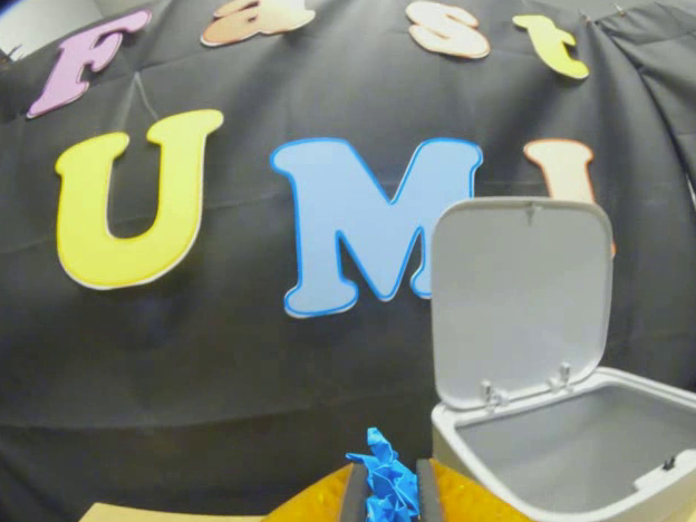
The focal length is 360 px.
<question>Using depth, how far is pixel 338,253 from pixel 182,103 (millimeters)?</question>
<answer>about 455 millimeters</answer>
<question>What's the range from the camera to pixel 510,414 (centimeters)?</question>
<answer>about 27.1 centimeters</answer>
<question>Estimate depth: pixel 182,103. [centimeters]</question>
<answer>about 57.2 centimeters</answer>
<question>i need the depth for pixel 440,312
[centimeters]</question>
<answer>about 28.2 centimeters</answer>
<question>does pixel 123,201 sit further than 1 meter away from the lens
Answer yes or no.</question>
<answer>no</answer>
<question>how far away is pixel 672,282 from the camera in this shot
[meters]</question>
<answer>about 0.698 meters</answer>
